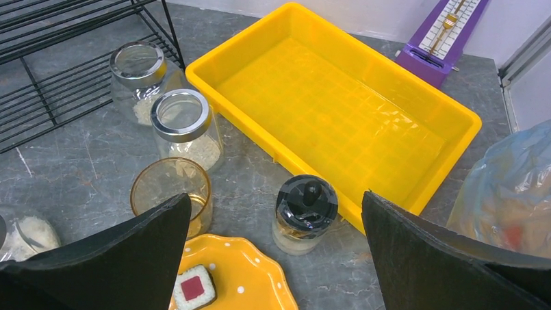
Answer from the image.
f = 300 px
1. When painting this scene from back to front, would the purple metronome be painted before the black-lidded jar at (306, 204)?
Yes.
2. To touch the black-lidded jar and then the purple metronome, should the gripper travel to the left or right?
Right.
3. A list sorted from nearest to farthest from the camera puts the purple metronome before the black-lidded jar. Is that order wrong or correct?
Wrong.
4. If this photo were mirrored left-to-right, would the purple metronome then appear to the right of the black-lidded jar?
No.
5. Treating the image as a 2D array with row 0 at the bottom, is the black-lidded jar in a higher-numbered row than the purple metronome?
No.
